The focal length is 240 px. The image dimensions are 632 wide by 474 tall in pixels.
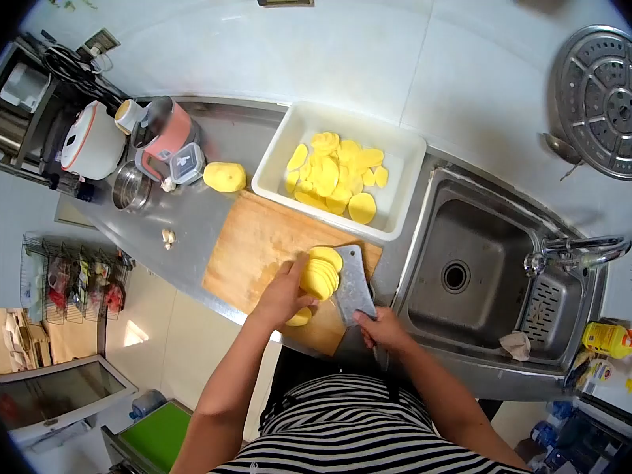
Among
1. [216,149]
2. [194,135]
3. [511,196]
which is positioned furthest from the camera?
[216,149]

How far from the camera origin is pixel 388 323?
0.422 metres

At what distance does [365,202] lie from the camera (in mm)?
513

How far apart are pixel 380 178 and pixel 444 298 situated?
44.6 cm

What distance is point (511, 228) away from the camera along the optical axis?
633mm

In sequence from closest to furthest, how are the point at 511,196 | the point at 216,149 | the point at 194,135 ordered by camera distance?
the point at 511,196, the point at 194,135, the point at 216,149

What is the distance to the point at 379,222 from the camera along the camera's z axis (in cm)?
52.1

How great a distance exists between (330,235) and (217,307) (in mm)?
326

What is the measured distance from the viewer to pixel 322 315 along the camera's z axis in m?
0.496

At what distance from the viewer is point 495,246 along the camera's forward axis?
653 mm

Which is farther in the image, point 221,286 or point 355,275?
point 221,286

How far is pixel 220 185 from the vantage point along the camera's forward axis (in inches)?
20.37

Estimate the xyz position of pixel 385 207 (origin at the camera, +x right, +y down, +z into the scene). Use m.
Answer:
(0.155, -0.065, 0.524)

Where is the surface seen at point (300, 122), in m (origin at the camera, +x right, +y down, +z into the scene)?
(-0.040, -0.274, 0.538)

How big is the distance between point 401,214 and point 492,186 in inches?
11.32

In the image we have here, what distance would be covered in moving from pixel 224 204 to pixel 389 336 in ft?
1.676

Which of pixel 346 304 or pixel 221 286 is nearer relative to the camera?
pixel 346 304

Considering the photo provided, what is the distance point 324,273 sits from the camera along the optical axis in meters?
0.475

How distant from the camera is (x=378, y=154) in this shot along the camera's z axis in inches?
21.21

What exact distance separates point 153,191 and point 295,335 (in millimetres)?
600

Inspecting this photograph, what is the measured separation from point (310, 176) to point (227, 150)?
1.023 feet

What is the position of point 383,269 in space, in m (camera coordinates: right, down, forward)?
(0.147, 0.071, 0.512)
